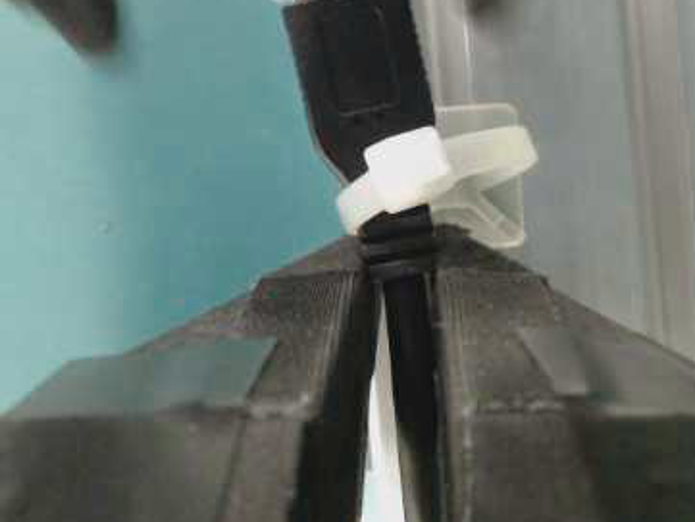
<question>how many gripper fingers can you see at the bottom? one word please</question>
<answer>two</answer>
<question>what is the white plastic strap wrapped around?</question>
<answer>the white strap is wrapped around the black cable, just below its wide connector end.</answer>
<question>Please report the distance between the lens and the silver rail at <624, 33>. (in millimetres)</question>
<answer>~188 millimetres</answer>
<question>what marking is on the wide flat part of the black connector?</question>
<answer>it has a rectangular outline on its face.</answer>
